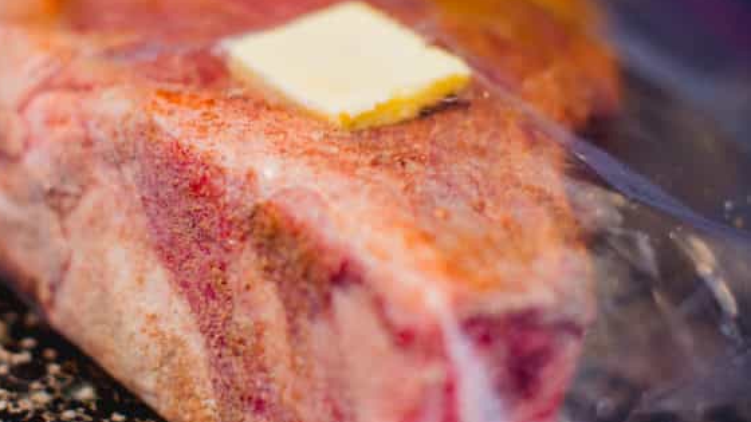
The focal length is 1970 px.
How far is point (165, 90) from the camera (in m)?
0.31
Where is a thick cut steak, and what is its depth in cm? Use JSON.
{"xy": [289, 212], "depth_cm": 28.6}
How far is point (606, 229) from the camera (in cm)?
29.7
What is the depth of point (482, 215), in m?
0.29
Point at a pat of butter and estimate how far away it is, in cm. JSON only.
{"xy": [348, 64], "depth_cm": 31.1}
